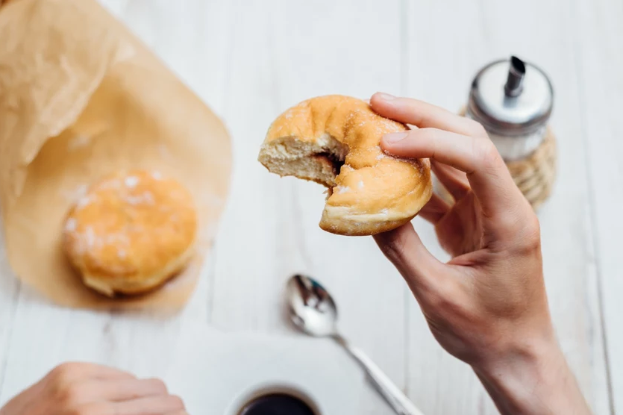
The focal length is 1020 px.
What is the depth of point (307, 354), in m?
0.66
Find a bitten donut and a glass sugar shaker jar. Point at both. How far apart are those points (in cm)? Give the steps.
Bitten donut: pixel (348, 164), depth ≈ 51.5 cm
Glass sugar shaker jar: pixel (518, 122), depth ≈ 61.3 cm
Gap in the image plane ≈ 11.1 cm
Depth gap = 61.3 - 51.5 = 9.8 cm
Straight-line distance = sqrt(gap in the image plane^2 + depth gap^2) = sqrt(11.1^2 + 9.8^2) = 14.8 cm
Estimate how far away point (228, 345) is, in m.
0.67
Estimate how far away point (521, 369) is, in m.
0.56
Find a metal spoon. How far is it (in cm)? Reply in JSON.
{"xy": [324, 323], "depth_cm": 66.5}
